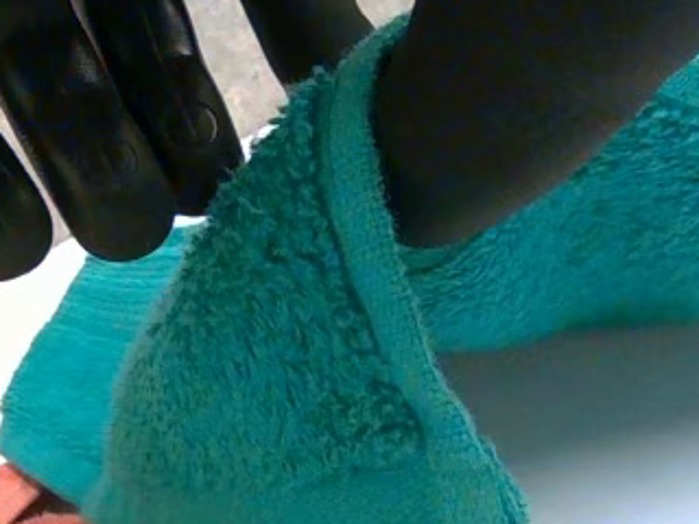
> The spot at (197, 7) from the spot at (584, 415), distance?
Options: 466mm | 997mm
466mm
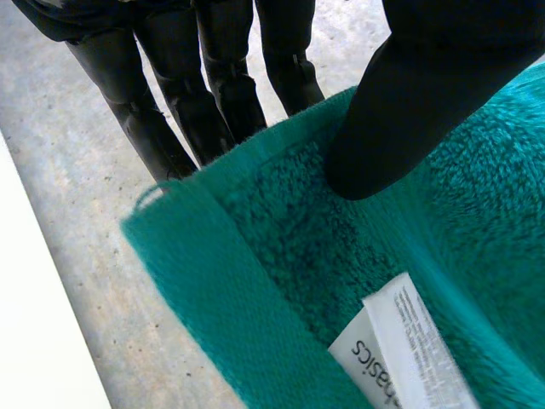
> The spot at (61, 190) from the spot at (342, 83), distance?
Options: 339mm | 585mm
585mm
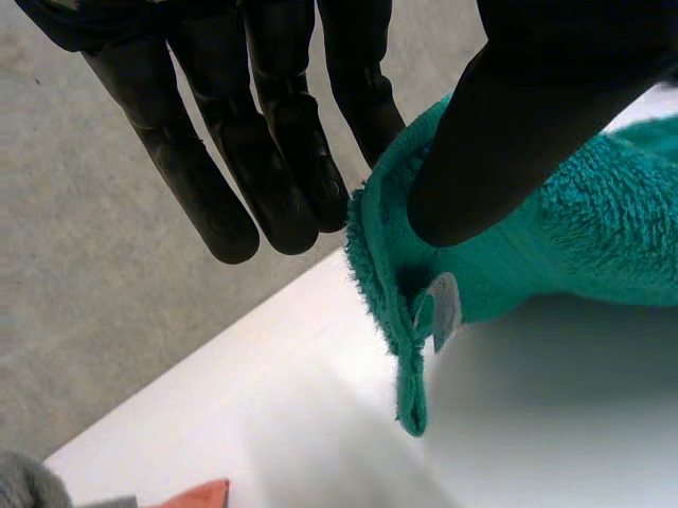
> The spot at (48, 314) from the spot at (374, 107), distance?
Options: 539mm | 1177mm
539mm
